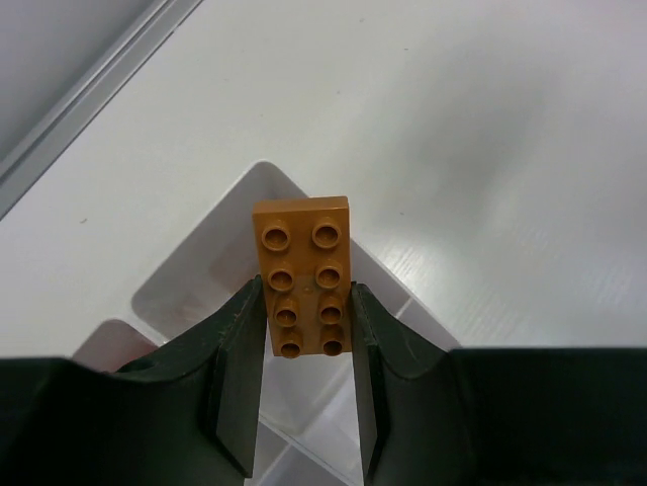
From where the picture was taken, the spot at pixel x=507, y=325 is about 11.5 inches away.
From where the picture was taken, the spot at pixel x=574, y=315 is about 11.4 inches away.
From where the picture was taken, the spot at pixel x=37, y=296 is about 12.4 inches away.
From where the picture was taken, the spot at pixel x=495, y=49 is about 13.7 inches away.
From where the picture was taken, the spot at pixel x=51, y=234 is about 12.9 inches away.
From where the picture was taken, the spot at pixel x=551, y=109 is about 13.0 inches away.
